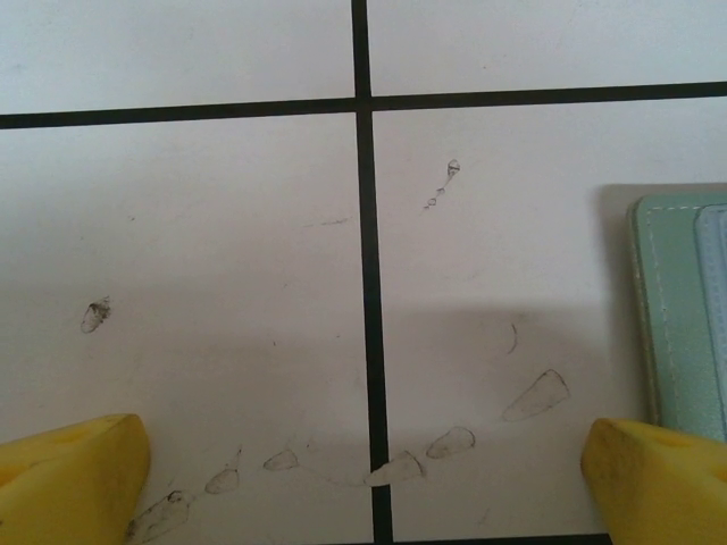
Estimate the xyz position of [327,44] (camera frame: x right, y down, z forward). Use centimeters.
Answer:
(-0.8, -5.8, 11.2)

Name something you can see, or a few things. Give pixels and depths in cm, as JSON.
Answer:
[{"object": "card holder", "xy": [670, 308], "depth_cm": 9.4}]

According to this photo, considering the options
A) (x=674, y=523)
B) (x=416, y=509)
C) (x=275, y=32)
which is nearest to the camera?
(x=674, y=523)

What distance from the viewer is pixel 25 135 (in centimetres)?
10.9

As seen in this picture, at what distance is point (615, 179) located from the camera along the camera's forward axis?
4.11 inches

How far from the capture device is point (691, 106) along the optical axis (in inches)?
4.22

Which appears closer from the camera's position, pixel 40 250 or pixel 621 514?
pixel 621 514

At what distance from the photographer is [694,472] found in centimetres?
6.7

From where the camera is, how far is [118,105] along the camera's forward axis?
11.0cm

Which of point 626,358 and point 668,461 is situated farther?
point 626,358

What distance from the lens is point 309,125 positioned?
10.8 centimetres

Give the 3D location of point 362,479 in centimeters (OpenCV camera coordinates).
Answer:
(0.0, 4.3, 9.4)

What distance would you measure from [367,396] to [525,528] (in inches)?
1.65

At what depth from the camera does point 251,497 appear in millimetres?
94

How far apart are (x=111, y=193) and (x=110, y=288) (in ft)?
0.08

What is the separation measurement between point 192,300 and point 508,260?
0.236 feet

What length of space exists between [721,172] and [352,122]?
0.09 metres

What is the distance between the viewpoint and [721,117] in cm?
10.7
